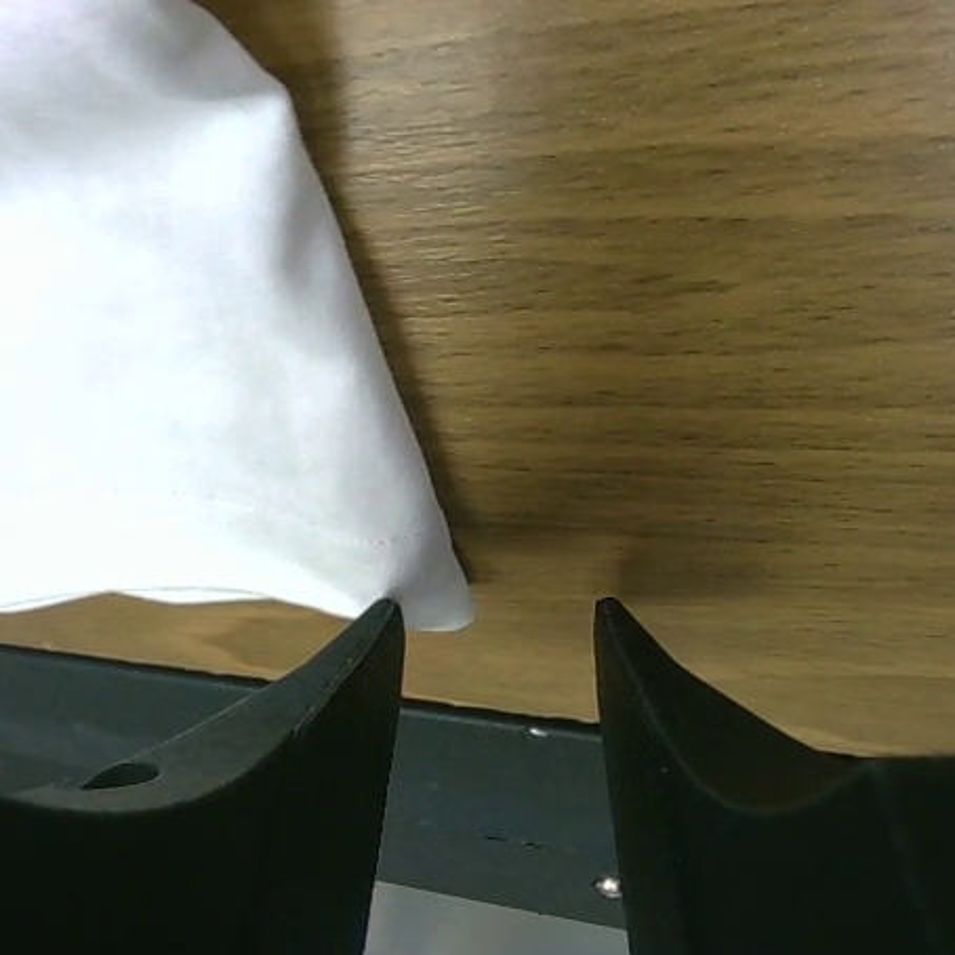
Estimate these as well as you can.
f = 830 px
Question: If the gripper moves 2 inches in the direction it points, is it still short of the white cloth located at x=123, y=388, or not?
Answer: Nope.

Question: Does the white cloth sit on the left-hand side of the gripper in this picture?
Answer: Yep.

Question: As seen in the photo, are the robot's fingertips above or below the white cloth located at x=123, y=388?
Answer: Below.

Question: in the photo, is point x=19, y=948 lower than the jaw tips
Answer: Yep.

